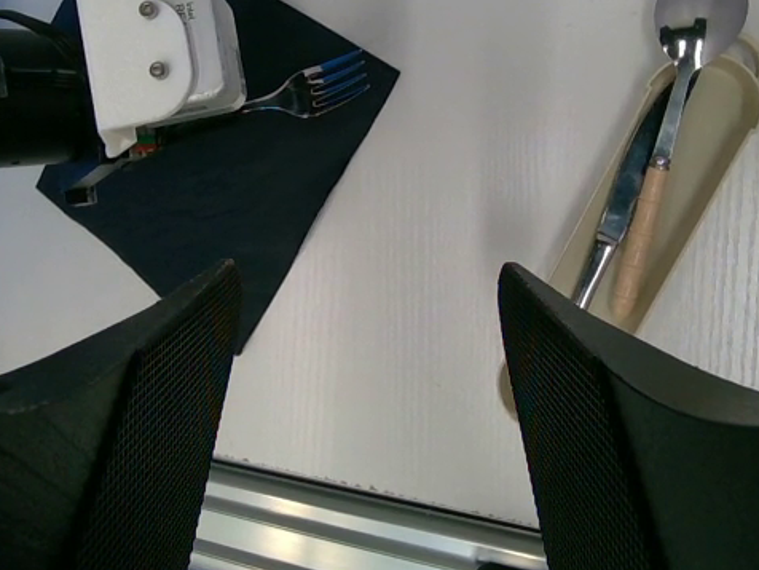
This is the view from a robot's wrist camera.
The gripper backs away from the spoon near <699, 3> by moving to the left.
Compared with the jaws, the beige holder near <739, 107> is further to the right in the image.
The way the beige holder near <739, 107> must go, vertically in the frame, to land at the spoon near <699, 3> is up.
